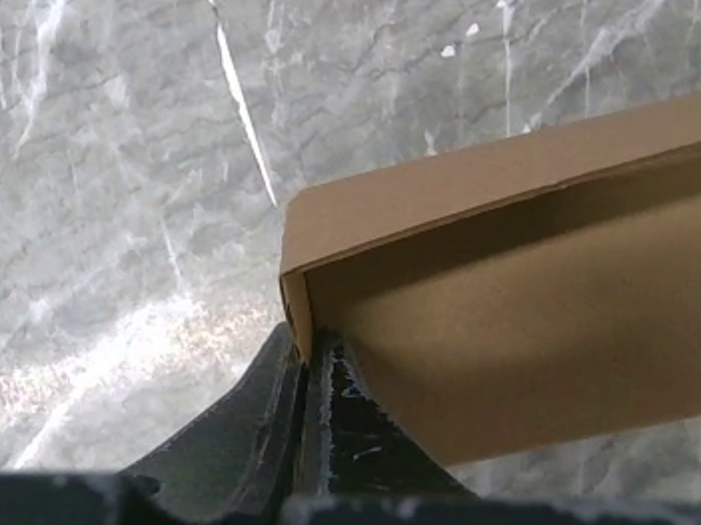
In terms of distance to the camera, between point (134, 422) and point (678, 394) the larger belongs to point (134, 422).
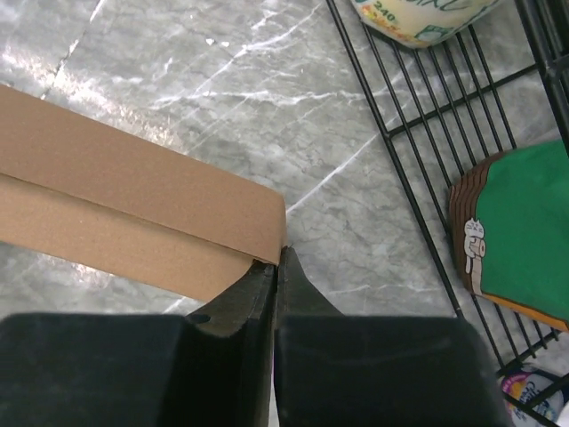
In terms of distance to the camera, between point (276, 247) and point (514, 201) the larger belongs to point (514, 201).
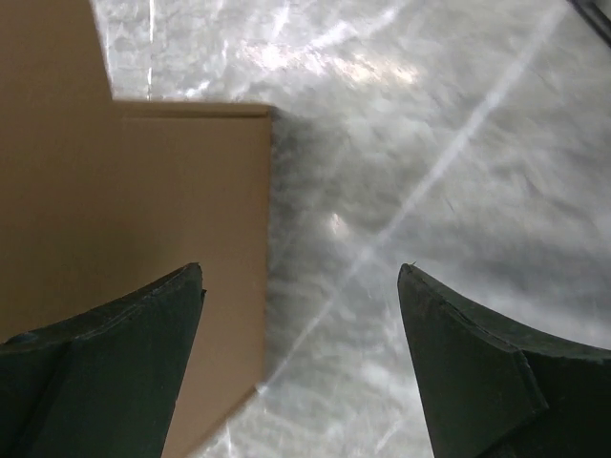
In terms of distance to the camera, between point (147, 95) and point (67, 374) the larger belongs to point (147, 95).
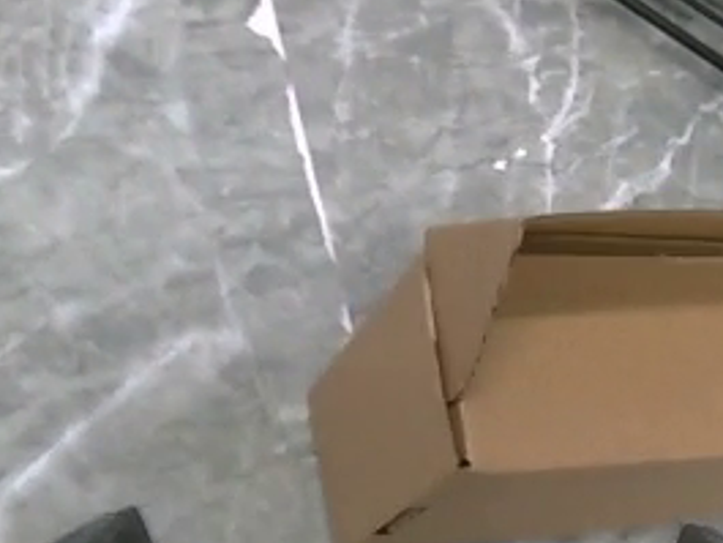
In terms of distance to the camera, between point (432, 178) and point (91, 481) the larger belongs to point (432, 178).
